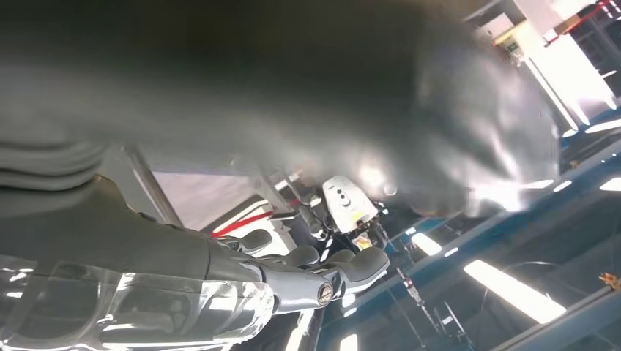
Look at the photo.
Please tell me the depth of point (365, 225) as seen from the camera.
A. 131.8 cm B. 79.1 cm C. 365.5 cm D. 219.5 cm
D. 219.5 cm
